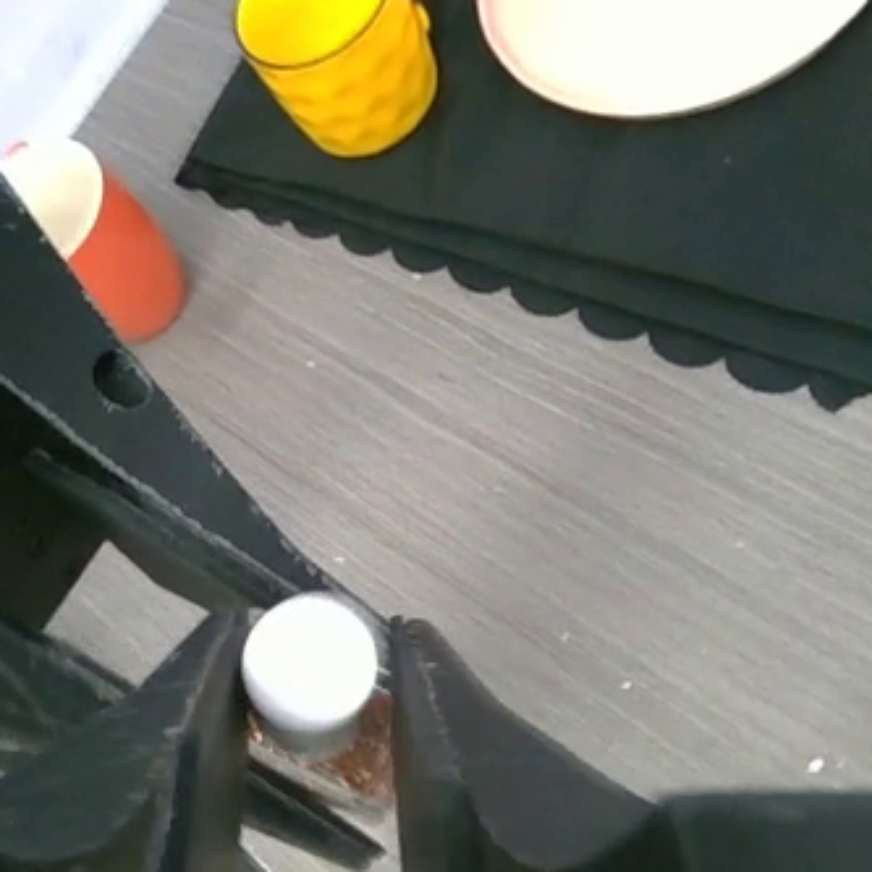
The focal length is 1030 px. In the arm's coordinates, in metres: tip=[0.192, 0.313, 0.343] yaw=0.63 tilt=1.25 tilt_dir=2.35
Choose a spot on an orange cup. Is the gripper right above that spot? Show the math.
Orange cup: at (85, 208)
Going straight down, the gripper lands at: (647, 806)
Gap right in the image ≈ -0.240 m
Gap up in the image ≈ 0.297 m
Image right, in the arm's axes = (cos(yaw), sin(yaw)) = (cos(0.63), sin(0.63)) = (0.808, 0.589)
Image up, in the arm's axes = (-sin(yaw), cos(yaw)) = (-0.589, 0.808)
Move = gap right × image right + gap up × image up = -0.240 × (0.808, 0.589) + 0.297 × (-0.589, 0.808) = (-0.369, 0.099) m
Target = tip + move = (0.192, 0.313) + (-0.369, 0.099) = (-0.177, 0.412) m
Distance to move = √((-0.369)² + 0.099²) = 0.382 m
Lined up (within 0.02 m)? 0.382 ≥ 0.02, so no
